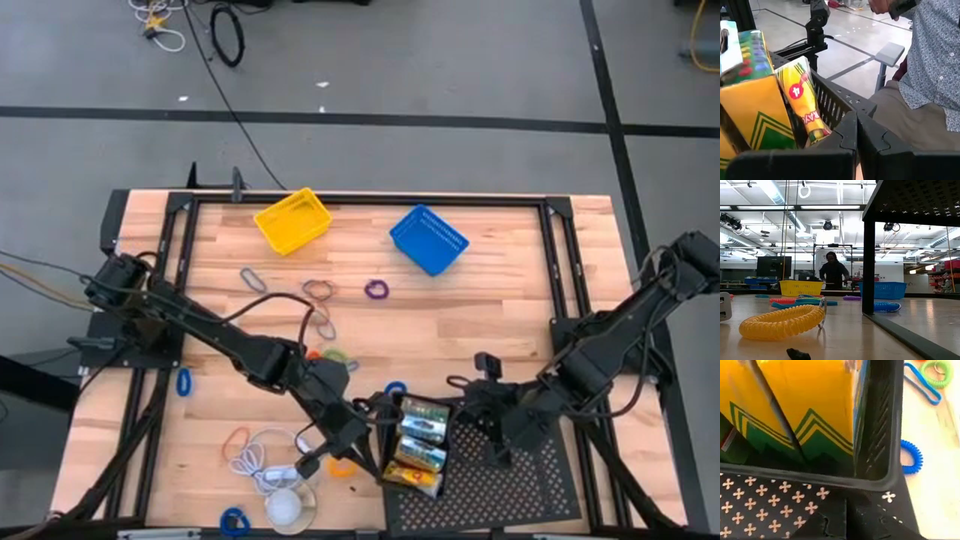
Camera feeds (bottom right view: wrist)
Operator: depth of the point at (955, 362) relative to the point at (764, 484), how much more
(in mm)
Robot: 206 millimeters
Operator: What's the distance to the blue coil at (909, 458) from the camera position, in mm?
Robot: 288 millimeters
Operator: Which of the point at (787, 511) and the point at (853, 534) is the camera farther from?
Robot: the point at (787, 511)
Operator: Next: depth of the point at (957, 468) minus depth of the point at (763, 481). (in mm)
Robot: 135 millimeters
Operator: distance from camera to the point at (921, 524), in mm?
Robot: 255 millimeters
Operator: Distance from the blue coil at (909, 458) to the point at (853, 534), in mm?
Robot: 225 millimeters
Operator: Please compute the straight-line distance between the point at (921, 524) and the point at (787, 511). (in mm)
Robot: 178 millimeters
